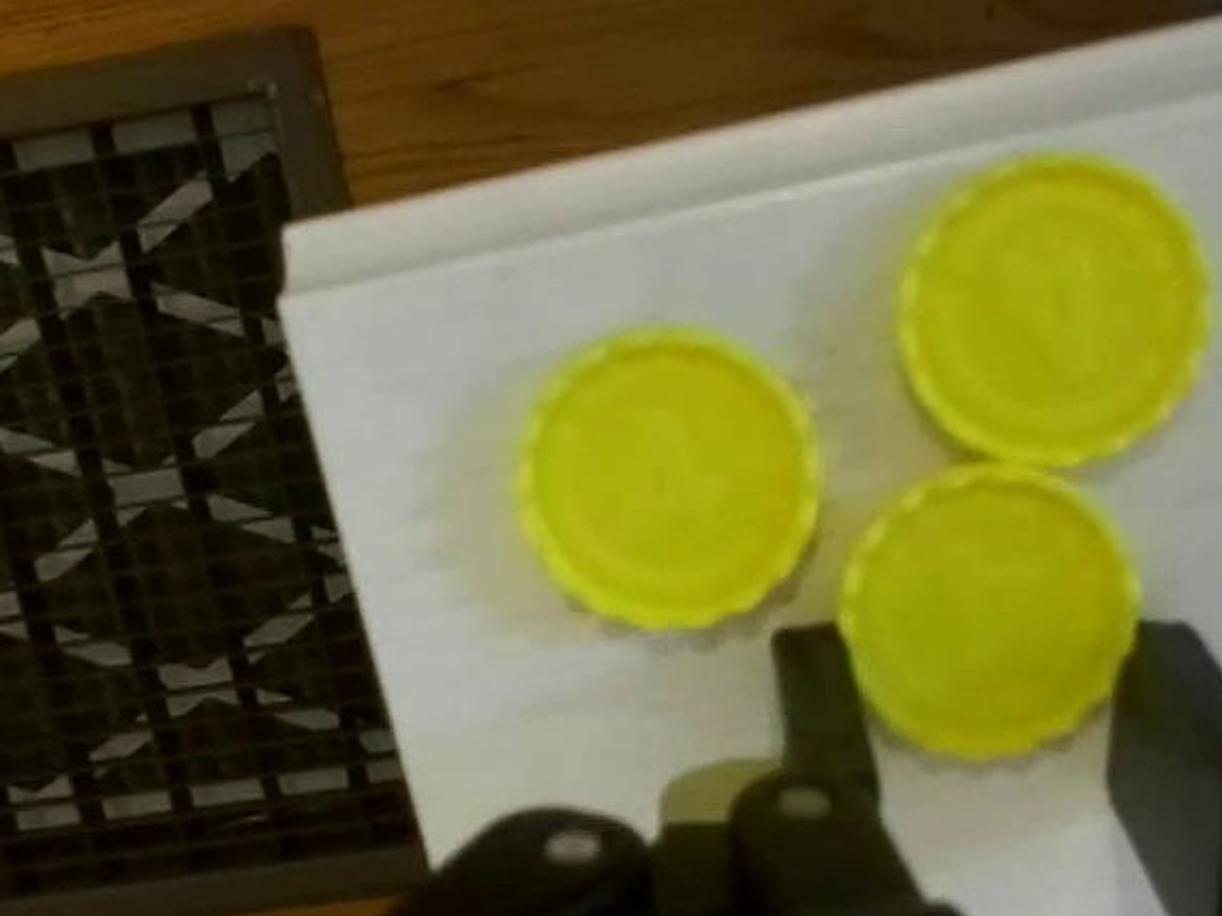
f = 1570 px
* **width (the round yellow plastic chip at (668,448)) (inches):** 1.2
